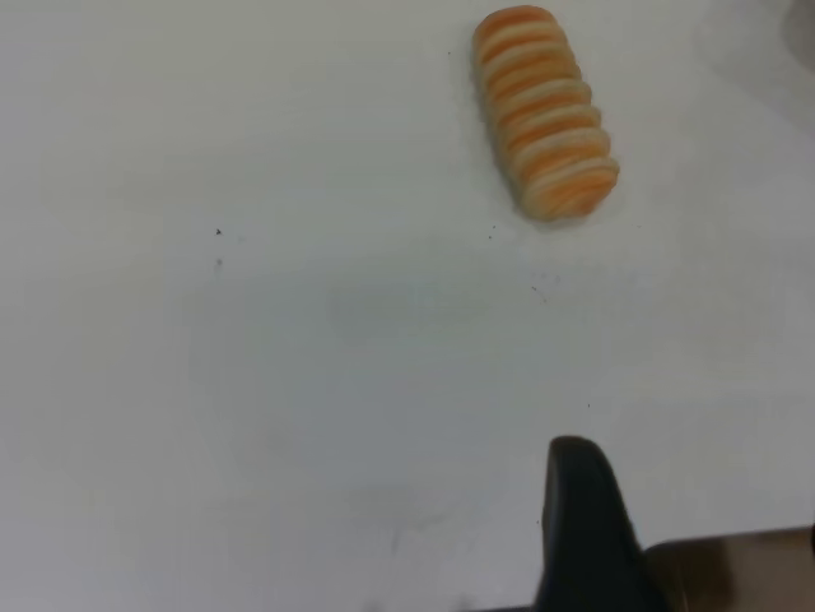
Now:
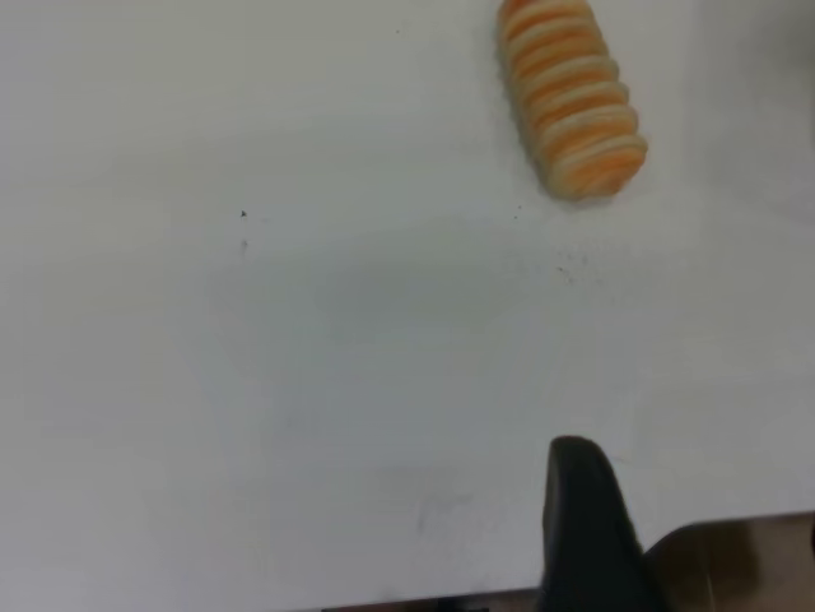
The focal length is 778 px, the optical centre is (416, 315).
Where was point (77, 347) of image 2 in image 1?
[47, 365]
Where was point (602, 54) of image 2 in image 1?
[575, 77]
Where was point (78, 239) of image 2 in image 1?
[50, 256]
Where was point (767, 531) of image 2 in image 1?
[741, 549]
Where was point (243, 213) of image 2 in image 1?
[218, 232]
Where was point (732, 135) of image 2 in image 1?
[702, 158]
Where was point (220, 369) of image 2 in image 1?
[194, 387]
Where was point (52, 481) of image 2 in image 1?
[21, 501]
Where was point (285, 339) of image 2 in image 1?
[260, 358]
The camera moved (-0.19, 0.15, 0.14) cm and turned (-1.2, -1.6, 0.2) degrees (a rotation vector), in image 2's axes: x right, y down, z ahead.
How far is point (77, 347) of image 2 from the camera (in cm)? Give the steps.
Match in image 1: (47, 365)
Lens distortion: small
With the camera's turn undone = (47, 365) rotated by (1.2, 1.6, -0.2) degrees = (74, 349)
Shift in x = 74 - 77 = -3 px, too small to triangulate
Depth ≈ 45.4 cm
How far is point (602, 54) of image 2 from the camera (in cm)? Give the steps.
Match in image 1: (575, 77)
Lens distortion: small
With the camera's turn undone = (575, 77) rotated by (1.2, 1.6, -0.2) degrees = (598, 57)
Shift in x = 598 - 602 = -4 px, too small to triangulate
Depth ≈ 47.2 cm
